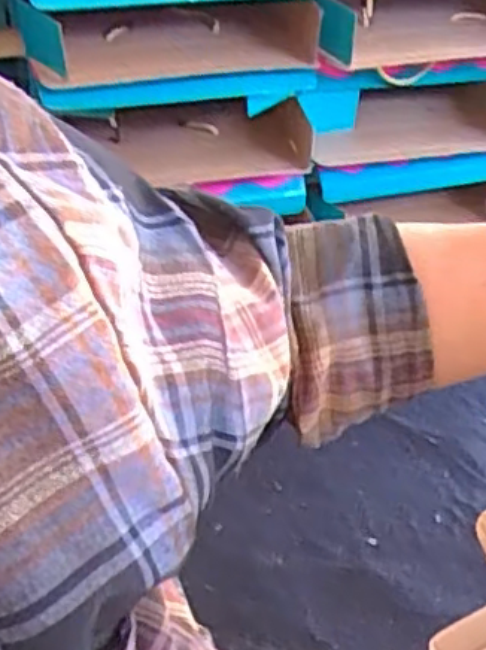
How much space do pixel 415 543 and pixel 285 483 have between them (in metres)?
0.180

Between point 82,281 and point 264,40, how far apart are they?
0.975 metres

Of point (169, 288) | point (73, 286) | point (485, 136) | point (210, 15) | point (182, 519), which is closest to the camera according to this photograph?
point (73, 286)

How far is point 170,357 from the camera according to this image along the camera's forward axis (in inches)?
9.84

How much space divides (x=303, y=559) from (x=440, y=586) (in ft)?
0.547

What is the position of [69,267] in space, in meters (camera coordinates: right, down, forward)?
(-0.042, -0.013, 0.208)

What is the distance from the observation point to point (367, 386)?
0.362 meters

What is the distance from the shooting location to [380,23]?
4.103ft

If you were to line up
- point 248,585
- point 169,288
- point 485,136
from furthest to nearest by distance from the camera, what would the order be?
point 485,136
point 248,585
point 169,288

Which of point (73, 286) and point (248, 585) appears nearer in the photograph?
point (73, 286)

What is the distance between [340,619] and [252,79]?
25.30 inches

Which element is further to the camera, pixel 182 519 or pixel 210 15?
pixel 210 15

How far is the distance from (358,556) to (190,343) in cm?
80.6

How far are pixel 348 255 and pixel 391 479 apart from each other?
2.554 ft

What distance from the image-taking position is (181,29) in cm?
116.2

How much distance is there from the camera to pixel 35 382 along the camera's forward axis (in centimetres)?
19.9

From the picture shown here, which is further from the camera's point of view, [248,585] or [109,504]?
[248,585]

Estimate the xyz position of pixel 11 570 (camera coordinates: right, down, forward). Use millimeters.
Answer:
(-54, 58, 199)

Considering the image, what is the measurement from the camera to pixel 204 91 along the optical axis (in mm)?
1057

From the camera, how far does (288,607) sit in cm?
94.3

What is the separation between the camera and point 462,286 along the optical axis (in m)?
0.342

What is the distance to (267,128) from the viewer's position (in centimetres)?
116.7

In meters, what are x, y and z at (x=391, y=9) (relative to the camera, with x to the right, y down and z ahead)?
(0.213, -0.447, 1.219)
